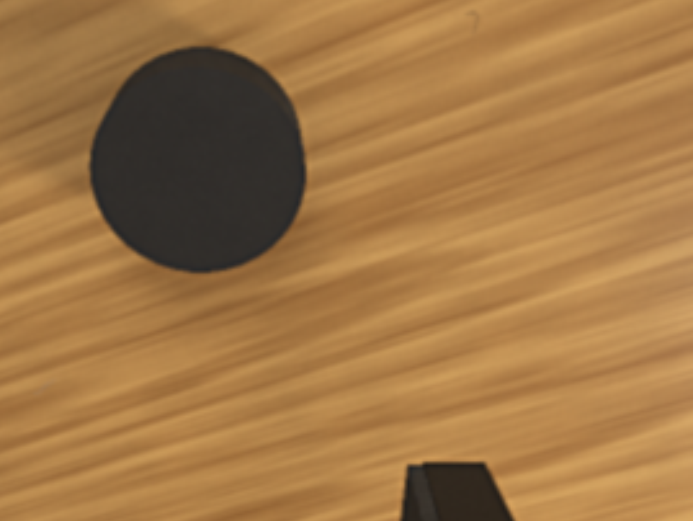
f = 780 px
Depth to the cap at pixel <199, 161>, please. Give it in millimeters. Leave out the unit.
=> 203
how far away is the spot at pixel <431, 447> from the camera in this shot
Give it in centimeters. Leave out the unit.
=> 28.6
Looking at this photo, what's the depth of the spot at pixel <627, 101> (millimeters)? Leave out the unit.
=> 234
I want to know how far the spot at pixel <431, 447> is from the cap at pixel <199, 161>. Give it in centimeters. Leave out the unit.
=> 14.3
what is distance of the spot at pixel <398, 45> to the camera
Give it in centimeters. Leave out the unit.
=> 21.9
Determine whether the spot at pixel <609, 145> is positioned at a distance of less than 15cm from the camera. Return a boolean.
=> False
